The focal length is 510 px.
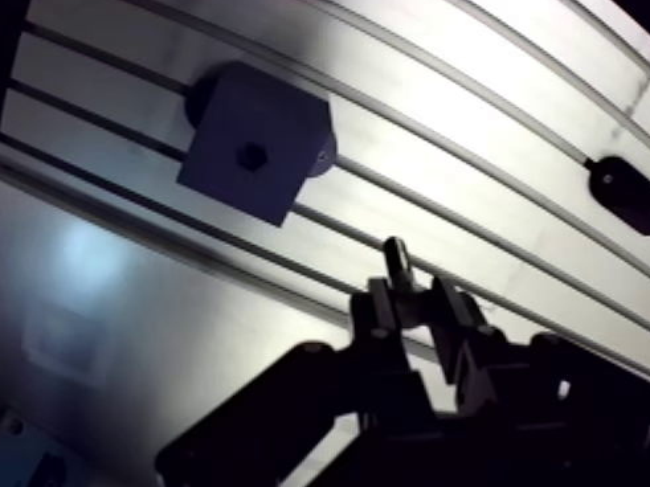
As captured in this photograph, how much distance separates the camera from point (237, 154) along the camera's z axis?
30.6cm

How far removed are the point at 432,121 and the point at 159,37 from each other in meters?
0.210

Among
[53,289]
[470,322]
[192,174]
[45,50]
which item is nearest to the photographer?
[470,322]

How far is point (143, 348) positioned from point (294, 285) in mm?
162

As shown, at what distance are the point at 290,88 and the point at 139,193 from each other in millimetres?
155

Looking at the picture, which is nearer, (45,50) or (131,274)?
(45,50)

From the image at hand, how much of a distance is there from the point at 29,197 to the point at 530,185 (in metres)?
0.418

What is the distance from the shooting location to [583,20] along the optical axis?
0.324m

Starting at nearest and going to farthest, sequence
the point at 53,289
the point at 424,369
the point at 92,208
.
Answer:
the point at 92,208
the point at 53,289
the point at 424,369

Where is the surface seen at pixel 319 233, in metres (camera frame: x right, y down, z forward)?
(-0.004, -0.008, 0.413)

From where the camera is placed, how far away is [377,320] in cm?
14.6

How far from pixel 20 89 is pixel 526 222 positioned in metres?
0.438

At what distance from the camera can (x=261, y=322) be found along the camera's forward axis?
444 mm

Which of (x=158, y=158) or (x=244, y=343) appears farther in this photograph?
(x=244, y=343)

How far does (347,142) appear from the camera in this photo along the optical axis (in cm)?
37.5

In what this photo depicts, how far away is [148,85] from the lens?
350 mm

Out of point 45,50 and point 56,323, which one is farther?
point 56,323

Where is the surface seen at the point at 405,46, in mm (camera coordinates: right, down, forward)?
(59, -144, 349)

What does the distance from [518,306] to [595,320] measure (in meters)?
0.095

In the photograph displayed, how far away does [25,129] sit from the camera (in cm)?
36.1

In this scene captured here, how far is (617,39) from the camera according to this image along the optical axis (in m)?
0.334

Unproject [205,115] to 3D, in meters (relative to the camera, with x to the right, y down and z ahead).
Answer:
(-0.071, -0.076, 0.292)

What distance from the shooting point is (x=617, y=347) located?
48.5 centimetres
